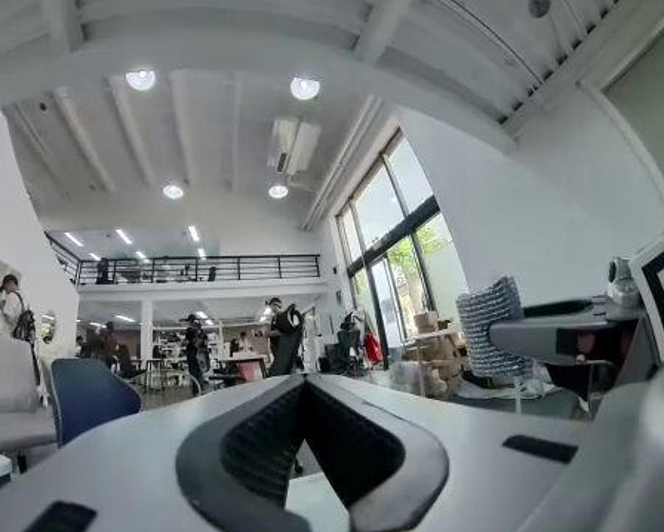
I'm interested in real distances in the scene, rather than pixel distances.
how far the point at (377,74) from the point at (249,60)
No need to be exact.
Approx. 0.8m
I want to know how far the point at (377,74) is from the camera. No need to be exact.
Approx. 1.2m
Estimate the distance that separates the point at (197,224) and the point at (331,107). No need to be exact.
Approx. 4.6m
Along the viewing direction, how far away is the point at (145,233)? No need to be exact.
Approx. 4.9m
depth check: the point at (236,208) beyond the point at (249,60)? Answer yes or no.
Yes
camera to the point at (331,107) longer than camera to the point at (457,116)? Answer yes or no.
Yes
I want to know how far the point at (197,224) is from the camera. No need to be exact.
Approx. 5.6m
